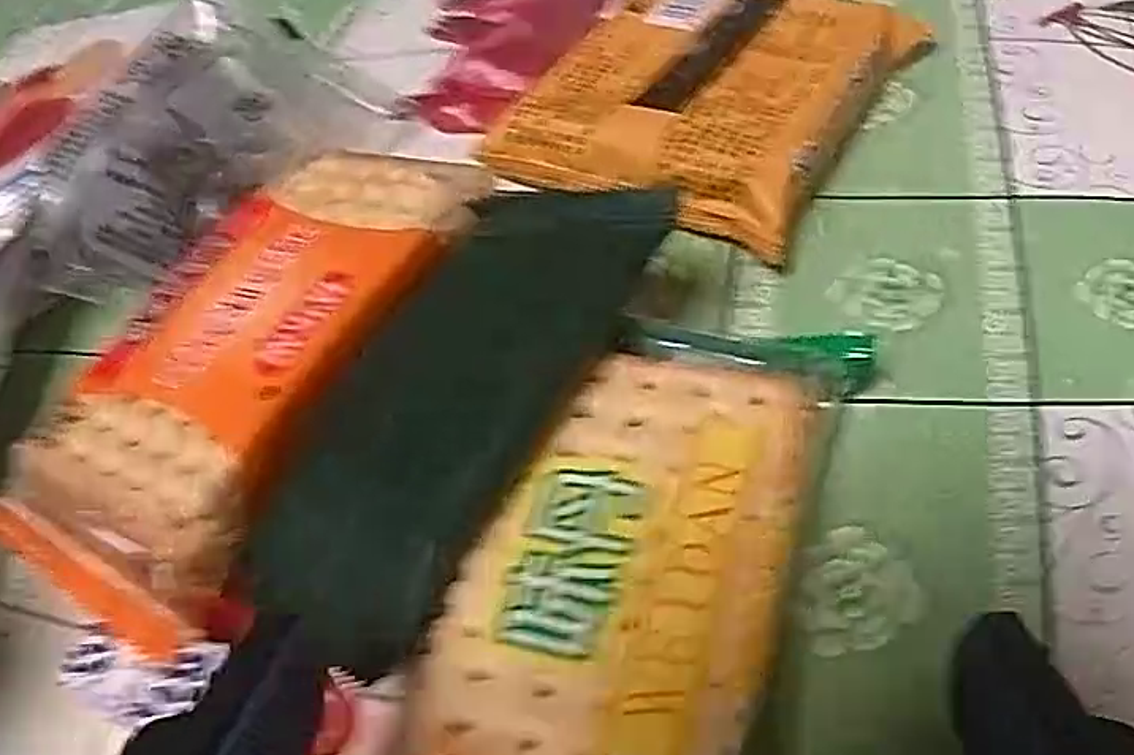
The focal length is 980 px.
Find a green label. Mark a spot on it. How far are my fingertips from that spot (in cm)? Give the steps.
Where the fingertips would meet: pixel (642, 631), depth ≈ 12.9 cm
Green label: pixel (572, 561), depth ≈ 13.7 cm
Forward = object depth − fingertip depth = 13.7 − 12.9 = 0.8 cm
Right of the fingertips ≈ -1.0 cm
Down from the fingertips ≈ -0.8 cm
Total distance = √(forward² + right² + down²) = √(0.8² + (-1.0)² + (-0.8)²) = 1.5 cm
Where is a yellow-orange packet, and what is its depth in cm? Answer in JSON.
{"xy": [705, 97], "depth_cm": 21.1}
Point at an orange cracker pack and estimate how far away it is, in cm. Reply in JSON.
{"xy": [246, 366], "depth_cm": 16.9}
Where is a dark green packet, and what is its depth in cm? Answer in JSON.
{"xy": [452, 413], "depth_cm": 15.3}
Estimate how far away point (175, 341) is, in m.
0.178
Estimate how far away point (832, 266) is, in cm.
19.8
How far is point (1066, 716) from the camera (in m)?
0.086
